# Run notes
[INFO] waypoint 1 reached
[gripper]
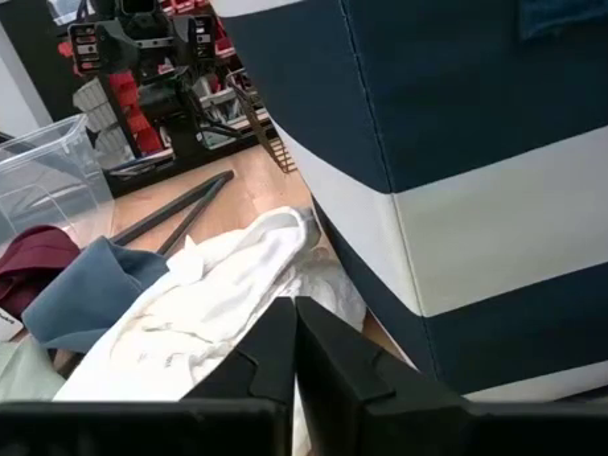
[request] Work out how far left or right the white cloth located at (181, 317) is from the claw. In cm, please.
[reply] 5.9 centimetres left, roughly.
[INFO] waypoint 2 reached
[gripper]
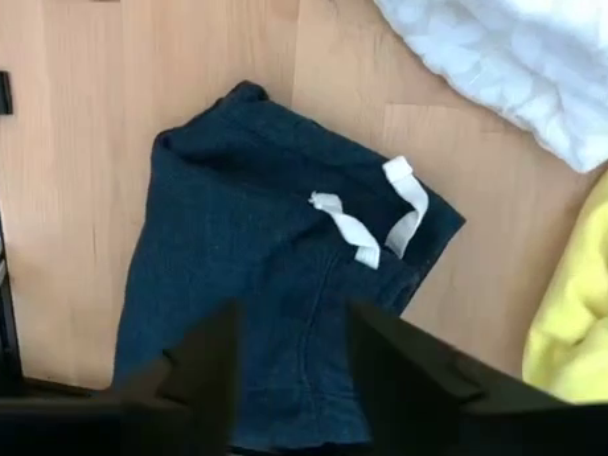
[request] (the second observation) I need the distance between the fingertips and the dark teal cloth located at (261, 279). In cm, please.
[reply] 12.0 centimetres in a straight line.
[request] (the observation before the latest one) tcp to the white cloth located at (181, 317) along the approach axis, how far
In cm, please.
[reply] About 17.2 centimetres.
